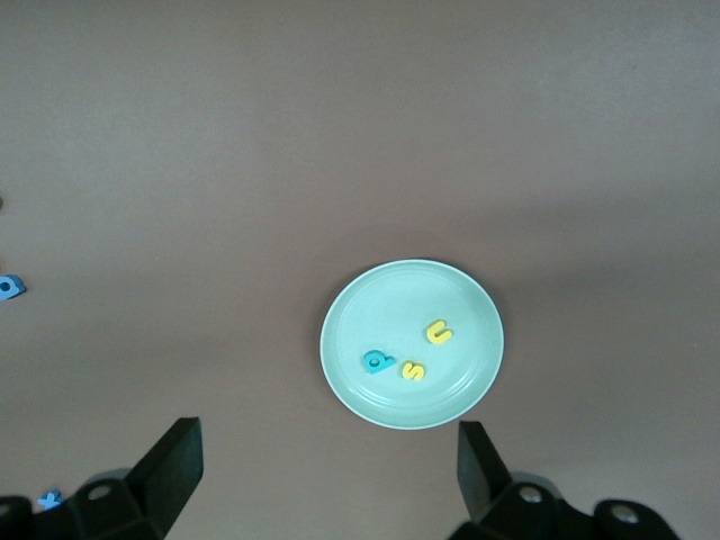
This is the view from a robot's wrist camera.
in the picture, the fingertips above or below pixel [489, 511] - above
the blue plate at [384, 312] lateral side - right
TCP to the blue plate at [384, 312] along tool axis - 0.315 metres
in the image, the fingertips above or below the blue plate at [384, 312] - below
